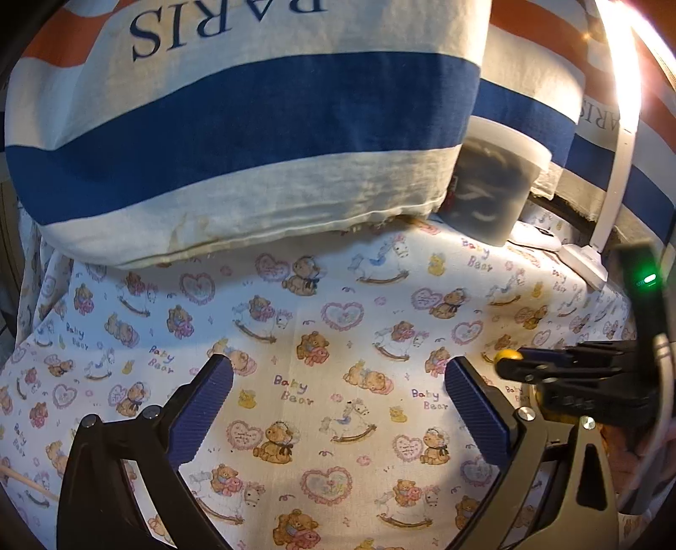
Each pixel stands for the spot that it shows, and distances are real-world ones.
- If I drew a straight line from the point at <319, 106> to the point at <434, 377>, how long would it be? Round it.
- The actual distance between the point at <319, 106> and the point at <434, 377> is close to 0.26 m.
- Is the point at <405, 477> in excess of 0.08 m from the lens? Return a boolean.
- True
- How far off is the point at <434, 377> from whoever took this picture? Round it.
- From the viewpoint of this photo, the point at <434, 377> is 0.25 m away.
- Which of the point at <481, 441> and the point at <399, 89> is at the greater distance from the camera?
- When the point at <481, 441> and the point at <399, 89> are compared by camera distance, the farther is the point at <399, 89>.
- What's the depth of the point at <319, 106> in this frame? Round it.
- The point at <319, 106> sits 0.12 m from the camera.
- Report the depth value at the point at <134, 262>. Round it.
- The picture puts the point at <134, 262> at a depth of 0.13 m.
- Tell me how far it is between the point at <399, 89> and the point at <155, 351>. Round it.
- In the real scene, the point at <399, 89> and the point at <155, 351> are separated by 0.29 m, point to point.
